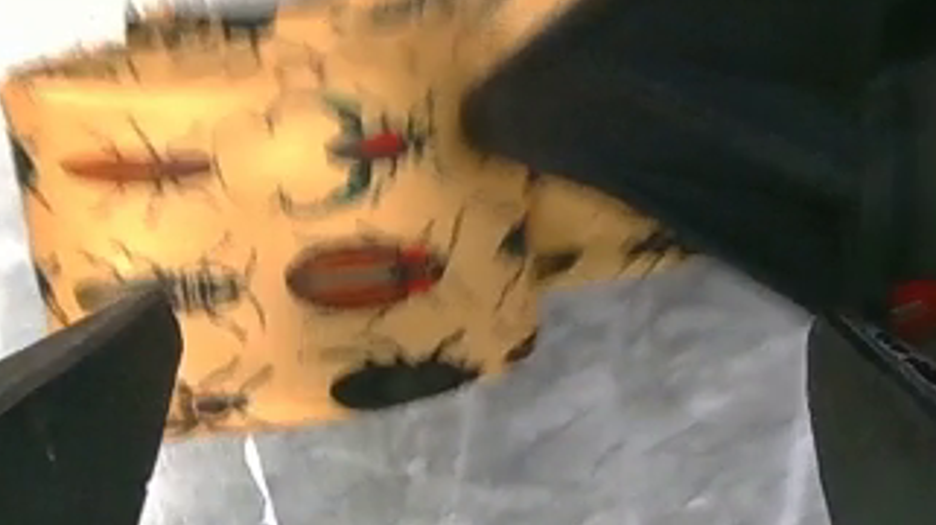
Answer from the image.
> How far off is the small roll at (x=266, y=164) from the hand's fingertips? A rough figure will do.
Around 6 centimetres.
